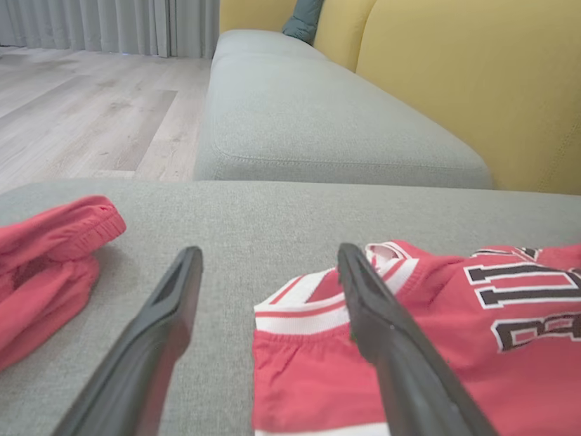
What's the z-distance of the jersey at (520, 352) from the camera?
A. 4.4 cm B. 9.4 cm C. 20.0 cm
C
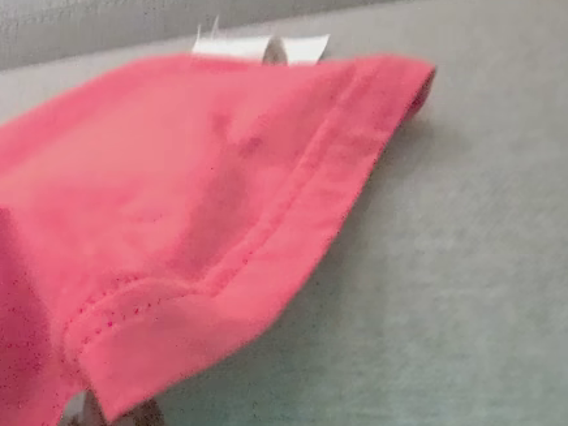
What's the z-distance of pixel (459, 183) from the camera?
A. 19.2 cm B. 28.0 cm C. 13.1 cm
A
